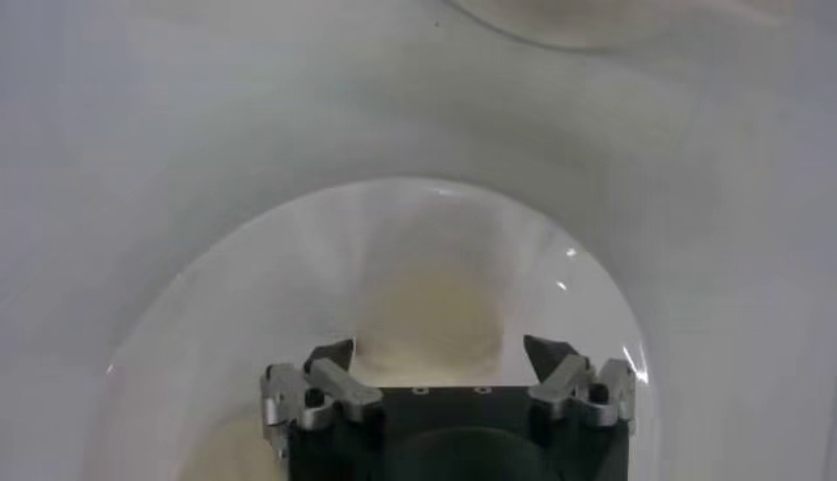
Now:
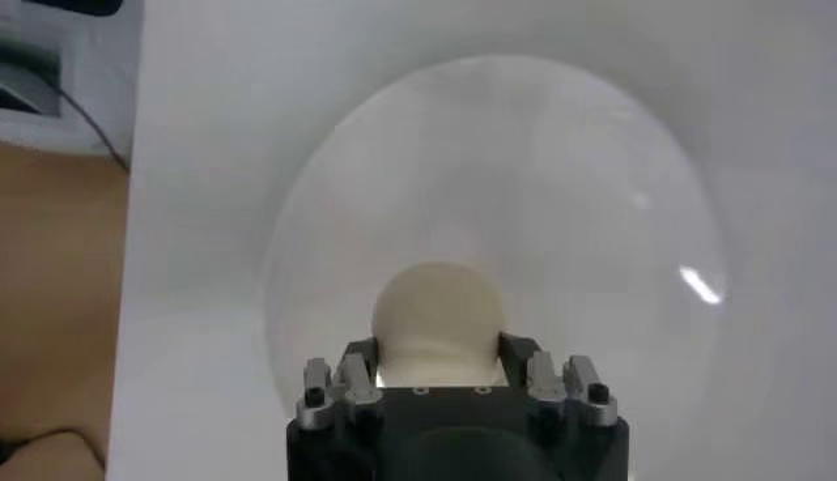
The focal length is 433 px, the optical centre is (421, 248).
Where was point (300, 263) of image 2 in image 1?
[140, 423]
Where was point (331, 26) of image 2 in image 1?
[199, 126]
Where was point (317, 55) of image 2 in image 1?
[178, 161]
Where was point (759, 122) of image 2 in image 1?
[701, 243]
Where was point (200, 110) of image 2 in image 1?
[12, 226]
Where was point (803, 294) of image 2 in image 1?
[746, 429]
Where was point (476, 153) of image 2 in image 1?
[376, 284]
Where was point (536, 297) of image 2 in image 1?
hidden
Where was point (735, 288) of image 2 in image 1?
[674, 425]
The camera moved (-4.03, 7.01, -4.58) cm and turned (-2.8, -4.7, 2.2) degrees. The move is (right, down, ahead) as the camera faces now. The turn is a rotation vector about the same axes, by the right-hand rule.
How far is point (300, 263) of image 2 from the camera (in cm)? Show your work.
In image 1: (140, 423)
Lens distortion: small
With the camera's turn undone = (140, 423) rotated by (2.8, 4.7, -2.2) degrees = (198, 401)
Parallax in y = 401 − 263 = 138 px
Pixels from centre = 401 − 248 = 153 px
Depth = (focal length × move down − pixels from centre × move ahead) / parallax = (433 × 7.01 − 153 × (-4.58)) / 138 = (3035.33 − (-700.74)) / 138 = 3736.07 / 138 = 27.1 cm
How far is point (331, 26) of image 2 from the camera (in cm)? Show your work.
In image 1: (199, 126)
Lens distortion: small
With the camera's turn undone = (199, 126) rotated by (2.8, 4.7, -2.2) degrees = (235, 116)
Parallax in x = 235 − 331 = -96 px
Pixels from centre = 235 − 421 = -186 px
Depth = (focal length × move right − pixels from centre × move ahead) / parallax = (433 × (-4.03) − (-186) × (-4.58)) / (-96) = (-1744.99 − 851.88) / (-96) = -2596.87 / (-96) = 27.1 cm
